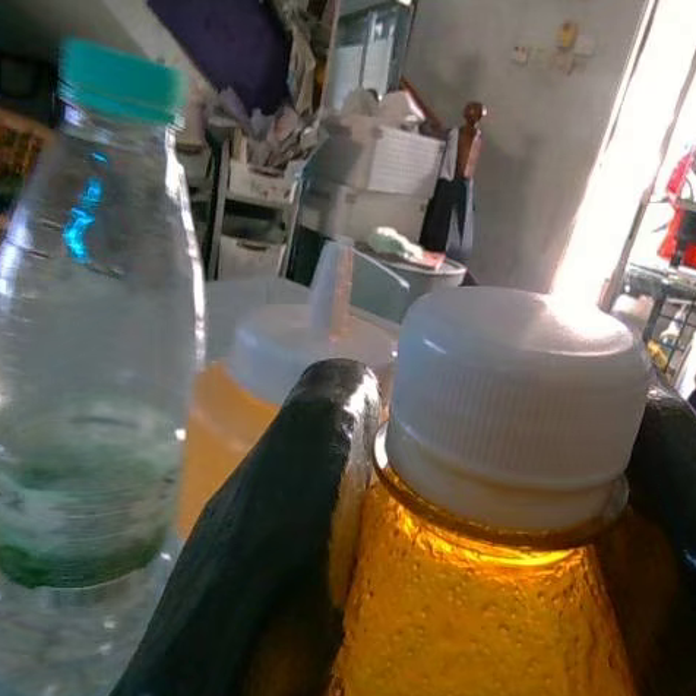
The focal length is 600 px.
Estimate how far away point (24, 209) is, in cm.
16.4
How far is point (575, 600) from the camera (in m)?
0.067
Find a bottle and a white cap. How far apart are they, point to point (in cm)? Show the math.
Bottle: at (478, 600), depth ≈ 6.6 cm
White cap: at (521, 395), depth ≈ 5.9 cm
Difference across the image ≈ 2.4 cm
Depth difference = 6.6 − 5.9 = 0.7 cm
Straight-line distance = √(difference across the image² + depth difference²) = √(2.4² + 0.7²) = 2.5 cm
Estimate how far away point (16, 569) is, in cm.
17.6
